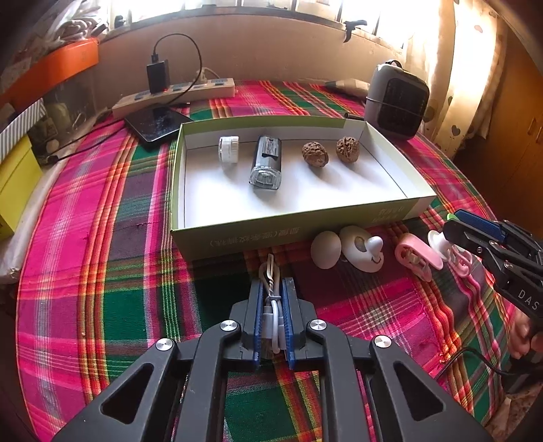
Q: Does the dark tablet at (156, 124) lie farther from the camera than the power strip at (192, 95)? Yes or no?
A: No
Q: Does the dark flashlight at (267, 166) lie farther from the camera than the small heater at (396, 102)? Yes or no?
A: No
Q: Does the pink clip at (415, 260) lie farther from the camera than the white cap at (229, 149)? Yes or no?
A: No
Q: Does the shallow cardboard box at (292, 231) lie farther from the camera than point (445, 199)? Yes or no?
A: No
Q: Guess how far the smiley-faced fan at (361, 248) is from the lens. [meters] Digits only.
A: 0.133
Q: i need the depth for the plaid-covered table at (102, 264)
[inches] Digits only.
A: 5.0
